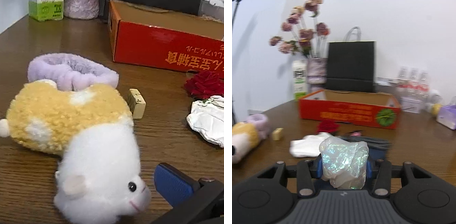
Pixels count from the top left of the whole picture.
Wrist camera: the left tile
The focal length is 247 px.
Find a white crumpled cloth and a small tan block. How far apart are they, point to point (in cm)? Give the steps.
White crumpled cloth: pixel (221, 120), depth ≈ 26.2 cm
Small tan block: pixel (137, 99), depth ≈ 26.5 cm
Offset across the image ≈ 11.2 cm
Depth offset = 26.5 − 26.2 = 0.3 cm
Straight-line distance = √(offset across the image² + depth offset²) = √(11.2² + 0.3²) = 11.2 cm
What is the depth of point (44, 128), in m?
0.188
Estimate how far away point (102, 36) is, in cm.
52.7
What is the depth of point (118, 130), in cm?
17.4
